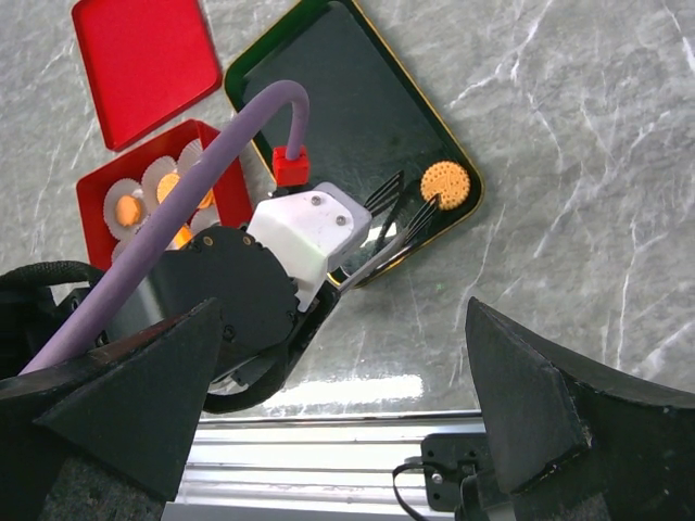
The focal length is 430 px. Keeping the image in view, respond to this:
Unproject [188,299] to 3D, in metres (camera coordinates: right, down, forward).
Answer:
(-0.059, 0.015, 0.151)

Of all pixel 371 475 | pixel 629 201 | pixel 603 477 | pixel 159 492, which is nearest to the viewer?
pixel 603 477

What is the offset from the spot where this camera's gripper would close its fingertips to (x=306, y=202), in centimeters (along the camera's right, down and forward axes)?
(-2.3, -5.0, 9.7)

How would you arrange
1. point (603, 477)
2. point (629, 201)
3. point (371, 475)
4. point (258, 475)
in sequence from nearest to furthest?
point (603, 477) < point (629, 201) < point (371, 475) < point (258, 475)

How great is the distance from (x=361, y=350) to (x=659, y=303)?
27.8 centimetres

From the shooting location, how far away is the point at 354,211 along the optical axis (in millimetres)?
253

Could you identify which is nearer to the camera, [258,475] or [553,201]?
[553,201]

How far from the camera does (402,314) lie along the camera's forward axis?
1.447 ft

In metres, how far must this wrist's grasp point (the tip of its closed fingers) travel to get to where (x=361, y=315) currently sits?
0.310

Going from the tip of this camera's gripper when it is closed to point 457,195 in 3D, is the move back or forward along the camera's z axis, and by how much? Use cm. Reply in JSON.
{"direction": "forward", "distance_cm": 26.4}

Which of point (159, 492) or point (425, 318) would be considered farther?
point (425, 318)

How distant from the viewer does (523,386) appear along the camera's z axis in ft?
0.317

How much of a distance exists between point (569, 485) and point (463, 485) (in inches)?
10.20

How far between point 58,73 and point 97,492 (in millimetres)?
769

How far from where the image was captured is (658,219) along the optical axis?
368mm

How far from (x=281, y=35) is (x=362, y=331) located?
35.6 centimetres

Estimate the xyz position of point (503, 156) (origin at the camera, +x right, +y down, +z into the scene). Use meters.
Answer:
(0.145, -0.099, 0.416)

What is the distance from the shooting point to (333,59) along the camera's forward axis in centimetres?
48.1

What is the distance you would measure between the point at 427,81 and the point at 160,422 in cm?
42.8

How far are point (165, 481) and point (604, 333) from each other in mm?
382

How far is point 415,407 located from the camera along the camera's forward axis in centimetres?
43.1

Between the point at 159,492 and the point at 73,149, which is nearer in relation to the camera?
the point at 159,492

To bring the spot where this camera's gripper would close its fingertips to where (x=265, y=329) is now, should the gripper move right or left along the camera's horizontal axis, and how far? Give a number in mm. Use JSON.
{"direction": "left", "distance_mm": 31}

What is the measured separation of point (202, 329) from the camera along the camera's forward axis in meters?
0.132

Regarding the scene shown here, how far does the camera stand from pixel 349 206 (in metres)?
0.254

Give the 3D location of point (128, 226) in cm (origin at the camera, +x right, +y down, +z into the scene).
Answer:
(-29.5, -4.1, 55.2)

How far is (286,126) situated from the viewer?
0.496 metres
